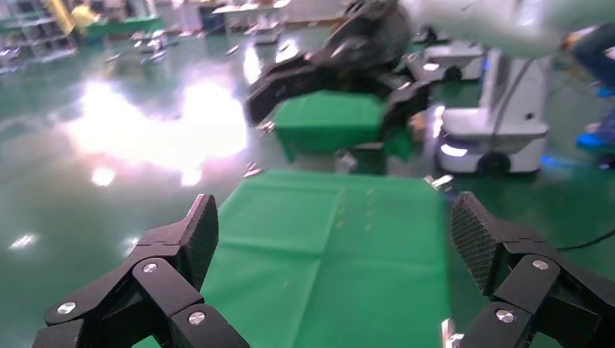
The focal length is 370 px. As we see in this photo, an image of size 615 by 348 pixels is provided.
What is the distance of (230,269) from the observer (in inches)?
30.36

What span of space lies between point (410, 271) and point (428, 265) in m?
0.048

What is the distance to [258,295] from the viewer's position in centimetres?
71.2

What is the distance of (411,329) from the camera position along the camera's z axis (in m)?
0.650

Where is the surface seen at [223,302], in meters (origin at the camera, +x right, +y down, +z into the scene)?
(-0.160, 0.247, 0.698)

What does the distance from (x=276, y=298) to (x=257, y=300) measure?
3.6 cm

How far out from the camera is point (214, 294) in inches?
28.10

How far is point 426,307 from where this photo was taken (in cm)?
69.4

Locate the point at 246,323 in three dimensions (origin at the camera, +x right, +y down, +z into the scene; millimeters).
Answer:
(-110, 272, 659)

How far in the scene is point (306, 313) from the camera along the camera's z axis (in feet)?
2.222

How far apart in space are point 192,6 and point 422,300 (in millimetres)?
4800

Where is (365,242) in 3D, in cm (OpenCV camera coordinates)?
(13.6, 16.0, 85.1)

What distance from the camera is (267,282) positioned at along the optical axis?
74.0 cm

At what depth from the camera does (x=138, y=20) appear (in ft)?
15.004

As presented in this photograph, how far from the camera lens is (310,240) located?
851mm
